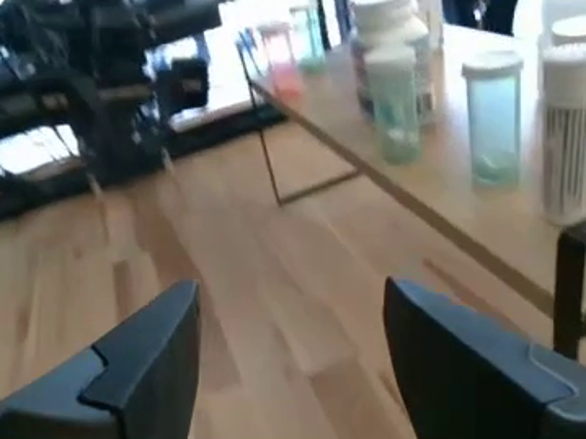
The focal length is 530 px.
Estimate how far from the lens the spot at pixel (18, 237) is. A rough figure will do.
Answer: ~66 cm
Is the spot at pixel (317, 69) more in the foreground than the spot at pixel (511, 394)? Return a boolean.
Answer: false
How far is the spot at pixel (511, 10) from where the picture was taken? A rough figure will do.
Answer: ~305 cm
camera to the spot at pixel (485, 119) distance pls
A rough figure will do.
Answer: ~26 cm
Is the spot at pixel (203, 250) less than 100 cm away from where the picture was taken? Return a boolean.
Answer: true
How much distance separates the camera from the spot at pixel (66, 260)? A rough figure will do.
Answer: ~59 cm
